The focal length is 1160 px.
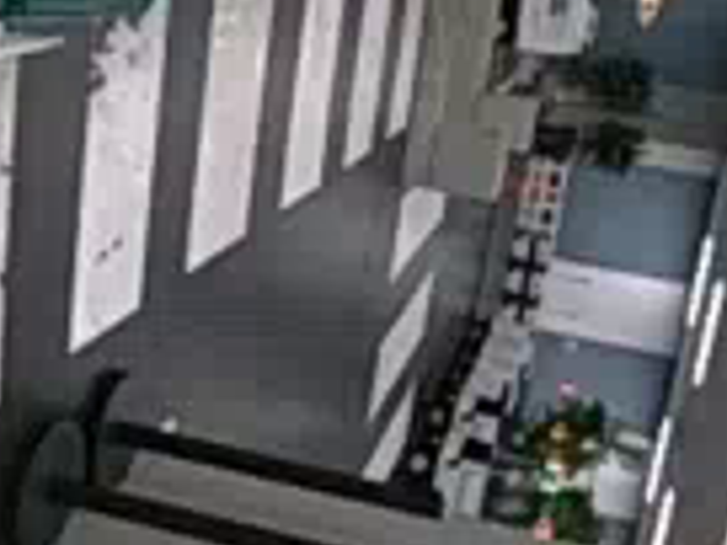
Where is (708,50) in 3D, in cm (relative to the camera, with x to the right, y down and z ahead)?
(416.5, -271.4, 1438.5)

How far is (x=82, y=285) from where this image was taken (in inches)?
106.18

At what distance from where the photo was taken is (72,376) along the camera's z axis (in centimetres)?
274.4

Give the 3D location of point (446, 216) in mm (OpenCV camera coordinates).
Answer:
(641, -453, 9343)

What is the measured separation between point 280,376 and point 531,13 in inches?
203.06

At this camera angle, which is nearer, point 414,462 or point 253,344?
point 253,344

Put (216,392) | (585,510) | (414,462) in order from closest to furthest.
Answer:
(216,392)
(414,462)
(585,510)

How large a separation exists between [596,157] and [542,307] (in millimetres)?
2092

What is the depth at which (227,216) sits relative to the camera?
366.9 cm

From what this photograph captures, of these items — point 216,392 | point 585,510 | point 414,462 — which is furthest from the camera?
point 585,510

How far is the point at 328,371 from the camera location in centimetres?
584.3

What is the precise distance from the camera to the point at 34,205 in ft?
7.796

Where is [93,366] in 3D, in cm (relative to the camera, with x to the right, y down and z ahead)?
(-67.4, 23.2, 285.2)

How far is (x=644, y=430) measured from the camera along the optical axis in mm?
15342

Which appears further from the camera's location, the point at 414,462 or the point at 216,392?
the point at 414,462

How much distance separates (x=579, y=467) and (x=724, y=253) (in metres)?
3.504

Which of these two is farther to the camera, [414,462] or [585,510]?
[585,510]

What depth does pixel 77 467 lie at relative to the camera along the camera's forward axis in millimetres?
2732

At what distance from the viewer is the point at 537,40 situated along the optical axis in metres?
9.243

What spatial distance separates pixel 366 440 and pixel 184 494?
4306 millimetres

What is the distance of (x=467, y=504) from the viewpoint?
10088mm

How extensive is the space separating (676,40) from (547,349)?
13.983 feet

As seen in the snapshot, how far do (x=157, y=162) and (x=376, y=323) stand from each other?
4107 mm
